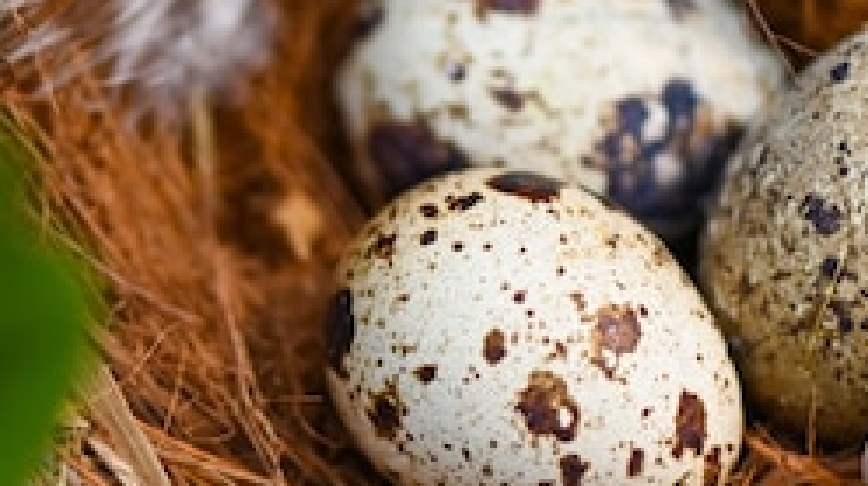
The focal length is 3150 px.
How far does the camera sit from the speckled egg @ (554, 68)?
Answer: 23.1cm.
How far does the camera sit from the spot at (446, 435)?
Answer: 21.4cm.
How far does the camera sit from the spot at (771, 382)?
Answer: 22.4cm.
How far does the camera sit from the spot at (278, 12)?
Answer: 24.4cm.
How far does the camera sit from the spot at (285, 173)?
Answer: 24.2cm.
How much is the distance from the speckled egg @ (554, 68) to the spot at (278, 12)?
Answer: 2.5cm.
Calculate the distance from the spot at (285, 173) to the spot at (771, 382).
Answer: 4.4cm.
